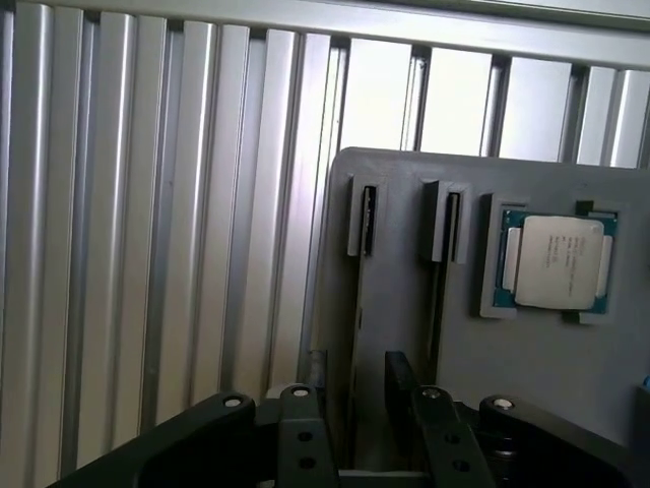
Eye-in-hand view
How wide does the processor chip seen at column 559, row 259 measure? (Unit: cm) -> That'd be about 3.7 cm.
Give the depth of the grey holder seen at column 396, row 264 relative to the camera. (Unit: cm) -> 19.3 cm.
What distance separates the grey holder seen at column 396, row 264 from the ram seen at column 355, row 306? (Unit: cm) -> The distance is about 2.8 cm.
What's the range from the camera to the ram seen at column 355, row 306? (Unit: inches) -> 7.5 in from the camera.
